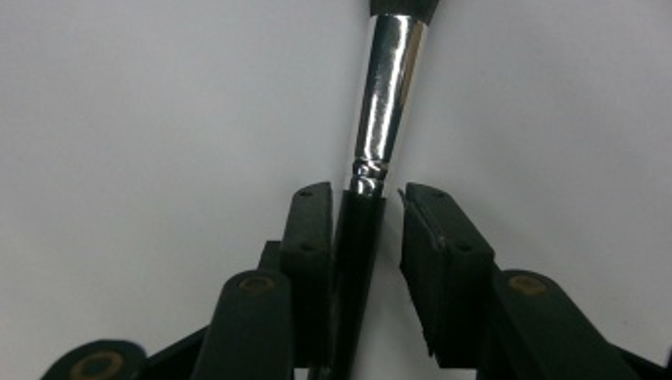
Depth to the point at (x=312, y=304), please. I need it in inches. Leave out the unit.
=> 2.9
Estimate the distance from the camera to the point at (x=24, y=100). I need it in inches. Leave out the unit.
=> 4.7
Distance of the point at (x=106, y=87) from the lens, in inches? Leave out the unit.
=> 4.6
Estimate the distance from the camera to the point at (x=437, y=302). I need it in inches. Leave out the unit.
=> 2.9
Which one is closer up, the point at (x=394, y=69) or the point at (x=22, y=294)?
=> point at (x=394, y=69)
